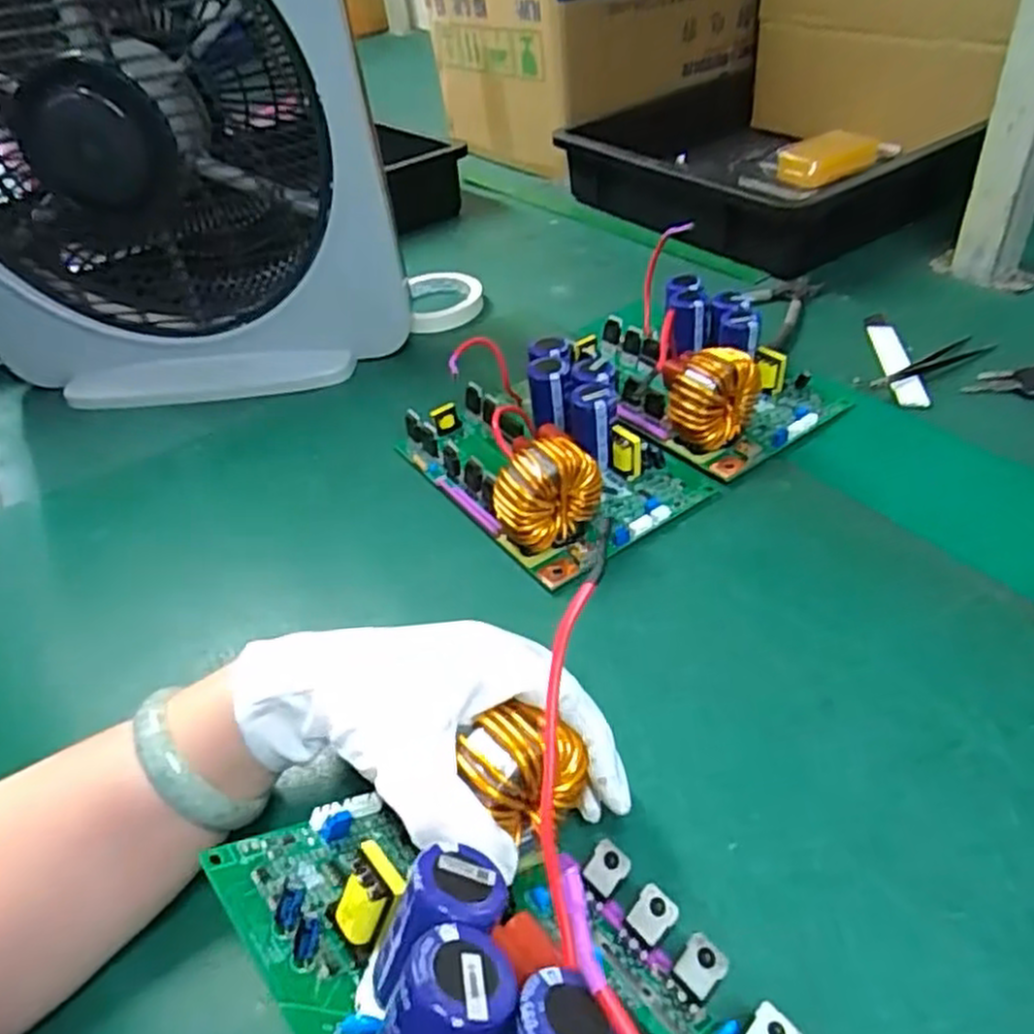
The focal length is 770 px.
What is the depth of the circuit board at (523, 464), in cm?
51.9
